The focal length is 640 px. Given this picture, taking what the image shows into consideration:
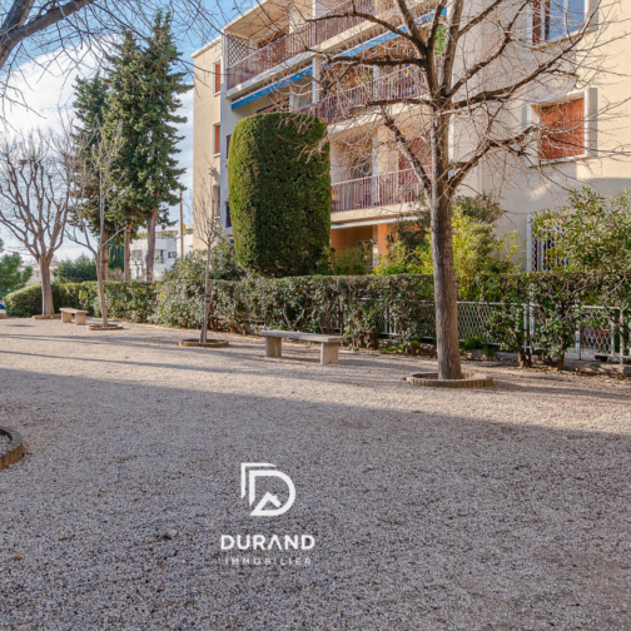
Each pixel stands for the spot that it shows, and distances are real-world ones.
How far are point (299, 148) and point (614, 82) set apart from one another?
644 cm

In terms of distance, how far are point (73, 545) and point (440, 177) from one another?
20.0 ft

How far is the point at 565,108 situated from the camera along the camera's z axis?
12.5m

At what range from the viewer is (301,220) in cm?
1461

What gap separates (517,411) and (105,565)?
482cm

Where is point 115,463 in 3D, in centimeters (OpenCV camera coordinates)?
(-145, 107, 468)

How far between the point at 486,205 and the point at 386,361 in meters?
4.38

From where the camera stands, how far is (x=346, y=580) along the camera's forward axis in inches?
118

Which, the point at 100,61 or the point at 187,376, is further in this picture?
the point at 187,376

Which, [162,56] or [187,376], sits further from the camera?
[187,376]

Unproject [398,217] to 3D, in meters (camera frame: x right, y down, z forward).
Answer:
(1.76, -2.12, 13.67)

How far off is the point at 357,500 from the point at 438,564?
90 centimetres

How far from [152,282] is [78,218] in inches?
180

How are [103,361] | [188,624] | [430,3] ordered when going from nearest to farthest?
[188,624] < [430,3] < [103,361]

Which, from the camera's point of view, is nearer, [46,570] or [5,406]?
[46,570]

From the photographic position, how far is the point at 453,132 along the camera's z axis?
44.2ft

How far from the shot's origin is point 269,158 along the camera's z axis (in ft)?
48.3

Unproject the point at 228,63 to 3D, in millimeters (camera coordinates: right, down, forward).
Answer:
(-3122, -9071, 22015)

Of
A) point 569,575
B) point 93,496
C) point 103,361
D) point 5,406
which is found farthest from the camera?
point 103,361

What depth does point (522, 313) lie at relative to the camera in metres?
9.32

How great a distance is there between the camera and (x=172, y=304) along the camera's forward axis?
1706 cm

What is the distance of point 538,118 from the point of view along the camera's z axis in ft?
44.3

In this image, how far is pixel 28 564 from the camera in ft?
9.97
